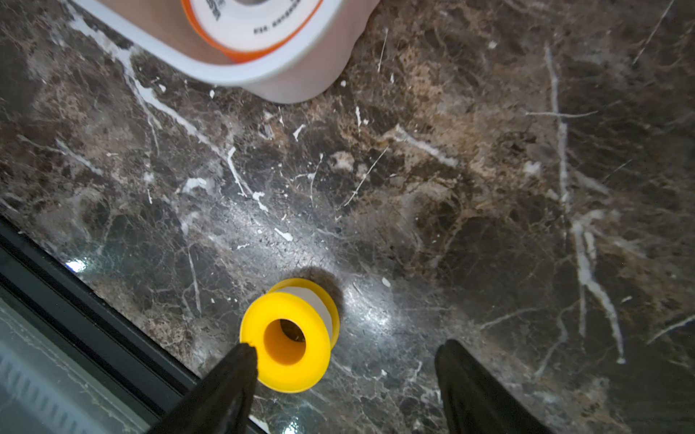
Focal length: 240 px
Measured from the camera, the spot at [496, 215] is 14.4cm away.
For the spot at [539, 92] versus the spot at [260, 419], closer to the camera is the spot at [539, 92].
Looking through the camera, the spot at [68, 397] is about 20.1cm away.
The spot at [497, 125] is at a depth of 13.9cm.
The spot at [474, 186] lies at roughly 14.4cm from the camera.
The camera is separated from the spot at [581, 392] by 14.6cm.
